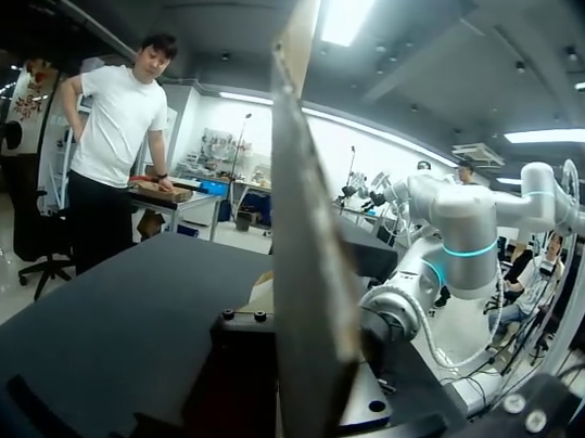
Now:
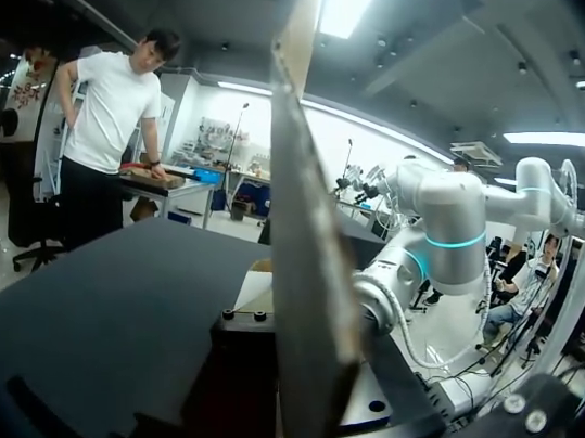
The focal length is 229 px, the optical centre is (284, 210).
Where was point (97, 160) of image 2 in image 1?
[105, 174]
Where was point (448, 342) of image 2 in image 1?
[458, 344]
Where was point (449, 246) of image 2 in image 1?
[465, 255]
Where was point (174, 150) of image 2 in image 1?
[177, 161]
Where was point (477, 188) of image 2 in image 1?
[489, 200]
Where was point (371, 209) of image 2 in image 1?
[376, 216]
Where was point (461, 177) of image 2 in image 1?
[474, 190]
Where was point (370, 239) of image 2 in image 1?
[379, 246]
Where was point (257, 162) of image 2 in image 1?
[261, 171]
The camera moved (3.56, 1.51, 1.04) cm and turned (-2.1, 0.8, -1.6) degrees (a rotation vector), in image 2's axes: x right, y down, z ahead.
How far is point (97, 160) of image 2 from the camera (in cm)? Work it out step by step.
In image 1: (105, 174)
Lens distortion: too large to triangulate
Estimated depth ≈ 73.0 cm
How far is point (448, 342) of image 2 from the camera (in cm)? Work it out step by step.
In image 1: (458, 344)
Lens distortion: too large to triangulate
Estimated depth ≈ 143.7 cm
